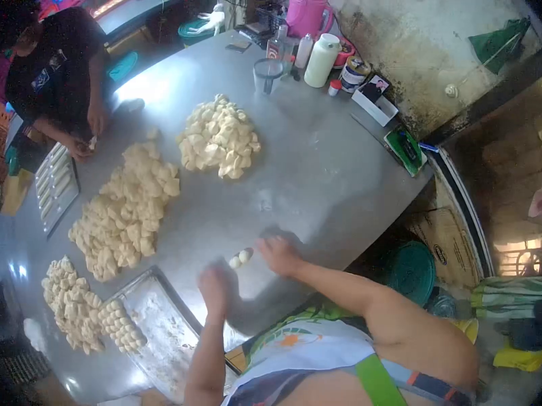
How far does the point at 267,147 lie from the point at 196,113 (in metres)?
0.277

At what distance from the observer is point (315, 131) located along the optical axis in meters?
0.694

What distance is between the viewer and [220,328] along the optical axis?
0.456 m

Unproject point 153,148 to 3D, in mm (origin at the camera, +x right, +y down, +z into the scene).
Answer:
(-401, -187, 611)

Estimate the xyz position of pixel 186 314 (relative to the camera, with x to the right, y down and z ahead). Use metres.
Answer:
(-0.256, 0.330, 0.518)

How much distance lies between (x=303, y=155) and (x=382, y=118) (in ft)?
1.308

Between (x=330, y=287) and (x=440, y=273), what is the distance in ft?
3.201

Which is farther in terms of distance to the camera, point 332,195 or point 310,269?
point 332,195

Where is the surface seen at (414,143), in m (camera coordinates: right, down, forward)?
(0.605, -0.255, 0.703)

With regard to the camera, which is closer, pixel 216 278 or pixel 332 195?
pixel 216 278

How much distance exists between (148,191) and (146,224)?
4.01 inches

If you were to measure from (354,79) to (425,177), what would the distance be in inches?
20.63

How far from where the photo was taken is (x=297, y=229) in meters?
0.627

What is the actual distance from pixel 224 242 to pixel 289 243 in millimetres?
200

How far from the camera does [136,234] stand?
53.1 centimetres

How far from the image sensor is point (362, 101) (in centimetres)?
72.2

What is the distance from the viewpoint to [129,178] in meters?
0.557

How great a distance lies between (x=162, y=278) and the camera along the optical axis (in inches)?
20.94

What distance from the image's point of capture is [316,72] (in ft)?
2.221

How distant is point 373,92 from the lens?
701 millimetres
